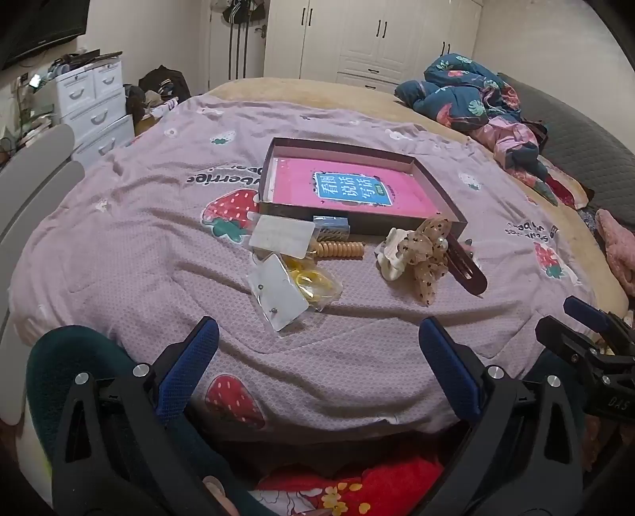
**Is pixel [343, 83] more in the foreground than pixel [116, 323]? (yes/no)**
no

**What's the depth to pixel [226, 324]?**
about 20.6 centimeters

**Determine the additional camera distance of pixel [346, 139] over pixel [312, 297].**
about 30.5 centimeters

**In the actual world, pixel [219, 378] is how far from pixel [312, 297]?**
about 11.4 centimeters

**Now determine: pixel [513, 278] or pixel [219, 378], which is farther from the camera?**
pixel [513, 278]

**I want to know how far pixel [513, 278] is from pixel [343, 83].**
about 274.6 centimeters

